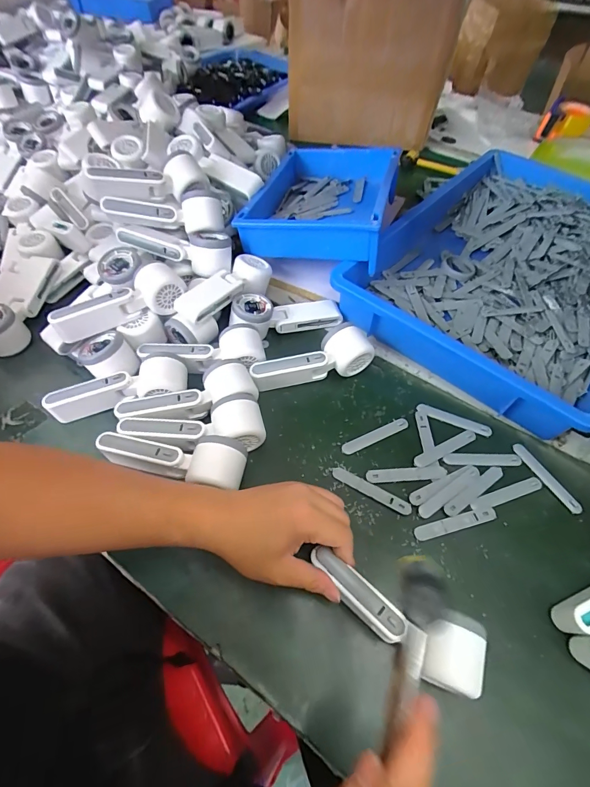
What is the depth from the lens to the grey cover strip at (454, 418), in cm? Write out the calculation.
Edges: (416, 407), (491, 433)
True size across the view: about 10.4 cm
Size in the image = sqrt((491 - 416)^2 + (433 - 407)^2) = 79 px
Focal length: about 370 px
Depth = focal length * true size / size in the image = 370 * 10.4 / 79 = 48.7 cm
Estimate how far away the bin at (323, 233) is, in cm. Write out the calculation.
Edges: (232, 221), (390, 221)
True size across the view: about 26.5 cm
Size in the image = 390 - 232 = 158 px
Depth = focal length * true size / size in the image = 370 * 26.5 / 158 = 62.1 cm
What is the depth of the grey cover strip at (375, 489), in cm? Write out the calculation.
Edges: (331, 469), (411, 512)
True size across the view: about 10.6 cm
Size in the image = sqrt((411 - 331)^2 + (512 - 469)^2) = 91 px
Depth = focal length * true size / size in the image = 370 * 10.6 / 91 = 43.1 cm
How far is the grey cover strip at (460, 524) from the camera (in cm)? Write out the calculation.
Edges: (414, 536), (495, 512)
True size across the view: about 9.4 cm
Size in the image = sqrt((495 - 414)^2 + (536 - 512)^2) = 84 px
Depth = focal length * true size / size in the image = 370 * 9.4 / 84 = 41.4 cm
